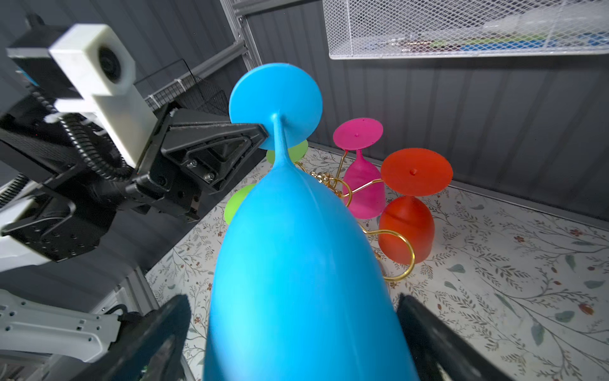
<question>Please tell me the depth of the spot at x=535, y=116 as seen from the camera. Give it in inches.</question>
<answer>About 15.9 inches.</answer>
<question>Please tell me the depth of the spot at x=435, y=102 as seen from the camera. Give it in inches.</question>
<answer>About 19.8 inches.</answer>
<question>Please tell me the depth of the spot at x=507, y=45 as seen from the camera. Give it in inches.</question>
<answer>About 11.3 inches.</answer>
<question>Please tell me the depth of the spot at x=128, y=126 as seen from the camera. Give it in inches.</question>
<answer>About 6.4 inches.</answer>
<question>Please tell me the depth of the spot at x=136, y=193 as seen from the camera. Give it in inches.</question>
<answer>About 6.6 inches.</answer>
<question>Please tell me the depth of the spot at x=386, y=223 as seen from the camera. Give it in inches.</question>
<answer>About 13.0 inches.</answer>
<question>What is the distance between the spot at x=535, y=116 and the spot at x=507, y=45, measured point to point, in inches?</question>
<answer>About 8.4 inches.</answer>
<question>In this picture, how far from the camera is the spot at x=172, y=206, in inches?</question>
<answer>About 7.3 inches.</answer>
